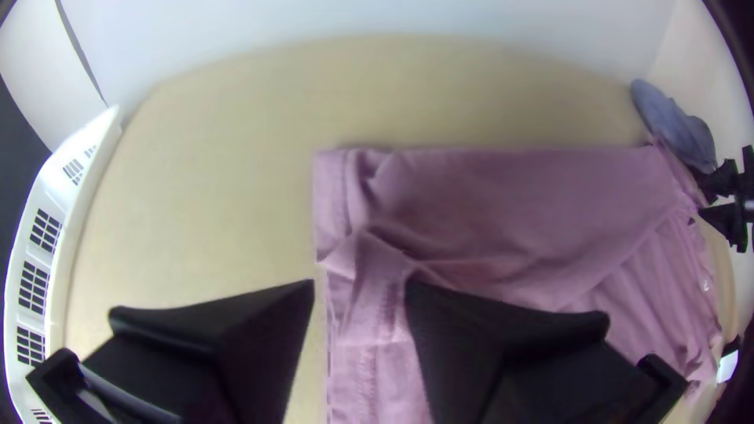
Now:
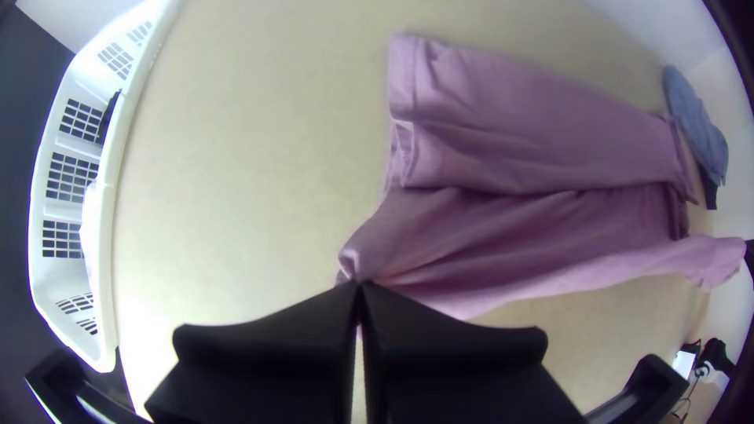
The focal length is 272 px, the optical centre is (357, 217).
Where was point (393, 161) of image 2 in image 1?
[331, 329]
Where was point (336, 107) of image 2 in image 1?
[256, 262]
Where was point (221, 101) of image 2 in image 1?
[143, 252]
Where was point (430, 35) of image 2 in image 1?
[367, 142]
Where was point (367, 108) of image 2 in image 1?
[292, 260]
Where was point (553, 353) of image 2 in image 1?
out of view
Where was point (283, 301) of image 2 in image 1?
out of view
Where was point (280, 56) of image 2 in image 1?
[198, 197]
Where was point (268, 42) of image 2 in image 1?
[188, 178]
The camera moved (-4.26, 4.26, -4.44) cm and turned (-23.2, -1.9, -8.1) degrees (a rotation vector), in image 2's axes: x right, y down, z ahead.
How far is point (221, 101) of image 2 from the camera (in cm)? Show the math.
In image 1: (143, 252)
Lens distortion: too large to triangulate
Estimated depth ≈ 21.5 cm
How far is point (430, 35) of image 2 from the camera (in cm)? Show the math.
In image 1: (367, 142)
Lens distortion: too large to triangulate
Estimated depth ≈ 21.9 cm
